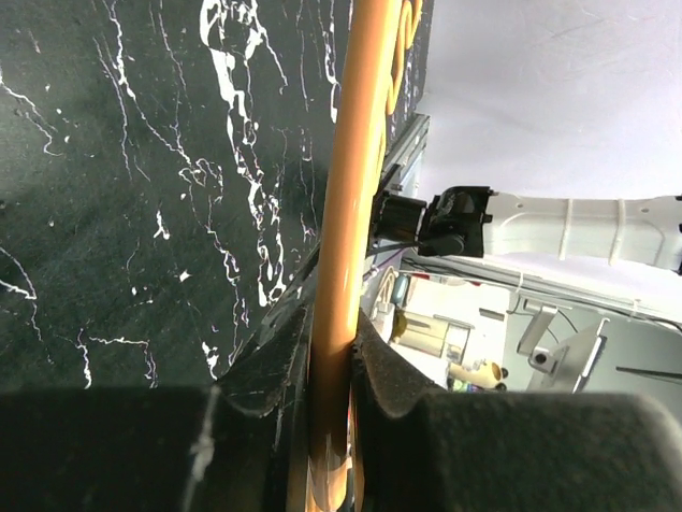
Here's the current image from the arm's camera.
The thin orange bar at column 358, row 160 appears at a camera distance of 3.7 inches.
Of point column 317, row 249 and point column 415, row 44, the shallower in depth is point column 317, row 249.
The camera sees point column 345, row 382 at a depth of 4.2 inches.
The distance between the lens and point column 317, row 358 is 4.1 inches.
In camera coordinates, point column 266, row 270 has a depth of 12.2 inches.
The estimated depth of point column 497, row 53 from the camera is 26.2 inches.
